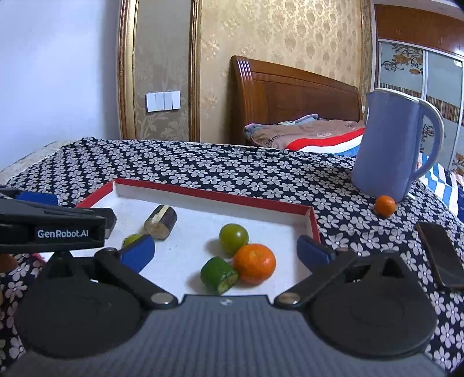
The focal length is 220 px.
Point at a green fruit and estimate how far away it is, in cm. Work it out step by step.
Location: (233, 235)
Edge pixels: (221, 246), (244, 227)
Apparent span = √((244 − 221)² + (246 − 227)²) = 30 px
Actual span ≈ 3.3 cm
Depth = focal length × actual span ÷ apparent span = 220 × 3.3 ÷ 30 = 24.2 cm
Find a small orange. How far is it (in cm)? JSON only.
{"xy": [385, 205], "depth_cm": 31.5}
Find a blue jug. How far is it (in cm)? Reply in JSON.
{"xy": [394, 151], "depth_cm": 34.2}
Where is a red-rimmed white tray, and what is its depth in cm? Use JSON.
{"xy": [215, 193], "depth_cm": 30.8}
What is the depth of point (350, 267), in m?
0.072
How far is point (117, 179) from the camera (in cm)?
33.2
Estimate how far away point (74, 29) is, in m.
0.626
